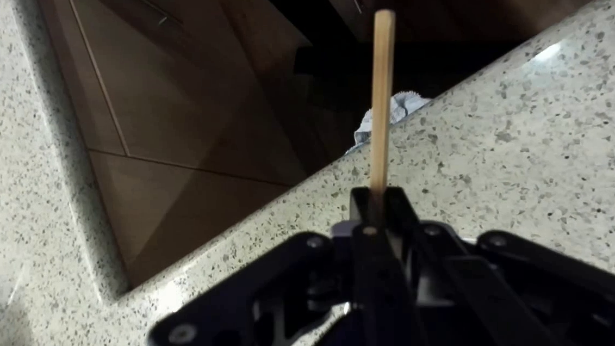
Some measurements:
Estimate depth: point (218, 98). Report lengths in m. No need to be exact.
Close to 0.87 metres.
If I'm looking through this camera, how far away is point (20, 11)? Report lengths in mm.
That's 464 millimetres.
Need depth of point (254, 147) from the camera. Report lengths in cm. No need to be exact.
90 centimetres from the camera.
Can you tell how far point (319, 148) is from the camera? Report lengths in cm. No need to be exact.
It's 118 centimetres away.
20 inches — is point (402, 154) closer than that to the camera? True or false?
True.
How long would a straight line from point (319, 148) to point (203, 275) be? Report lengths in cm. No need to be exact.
About 89 centimetres.
